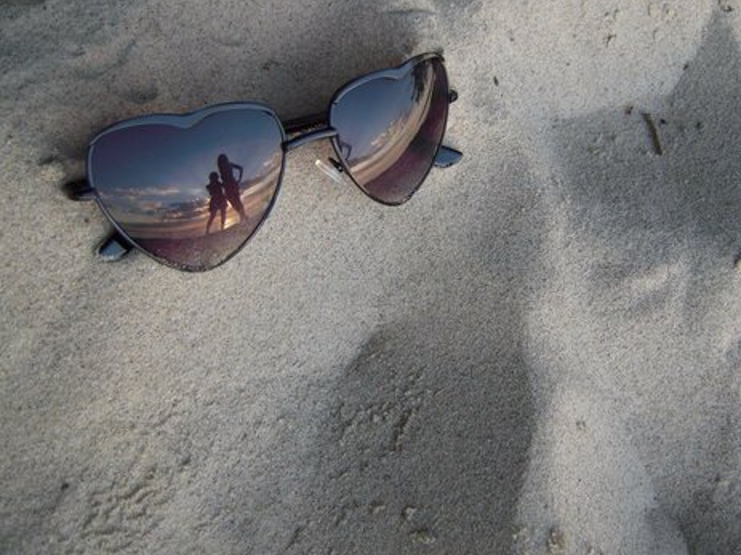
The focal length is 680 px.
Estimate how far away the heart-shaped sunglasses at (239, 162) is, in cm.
23.5
